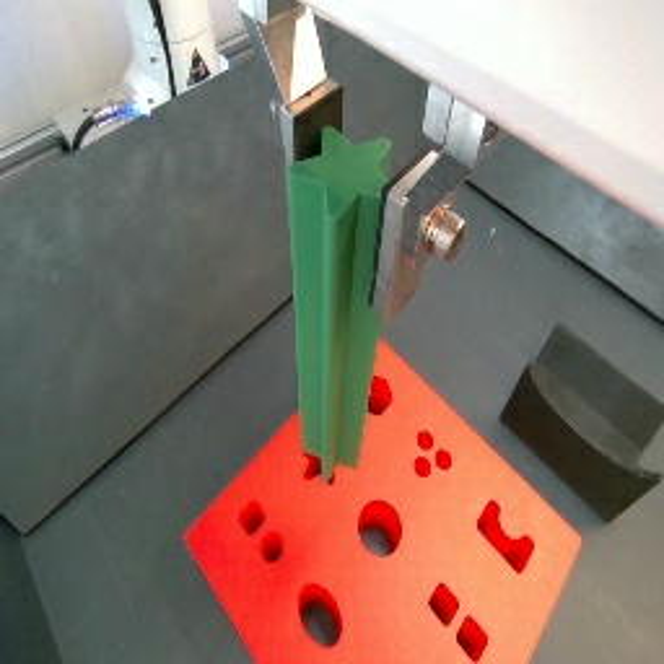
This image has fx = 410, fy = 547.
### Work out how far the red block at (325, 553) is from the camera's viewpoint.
The depth is 0.321 meters.

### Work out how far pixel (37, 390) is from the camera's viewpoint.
The depth is 0.354 meters.

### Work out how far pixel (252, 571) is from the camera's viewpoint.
The depth is 0.314 meters.

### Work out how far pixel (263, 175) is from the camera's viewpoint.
The depth is 0.471 meters.

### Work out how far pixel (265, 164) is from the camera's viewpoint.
The depth is 0.472 meters.

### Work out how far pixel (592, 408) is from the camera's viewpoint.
The depth is 0.436 meters.

